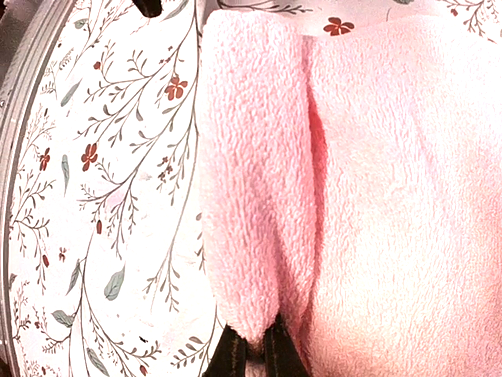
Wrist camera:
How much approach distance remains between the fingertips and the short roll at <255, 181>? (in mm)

Approximately 14 millimetres.

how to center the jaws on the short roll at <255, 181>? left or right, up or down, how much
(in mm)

I'd say 0 millimetres left and 53 millimetres up.

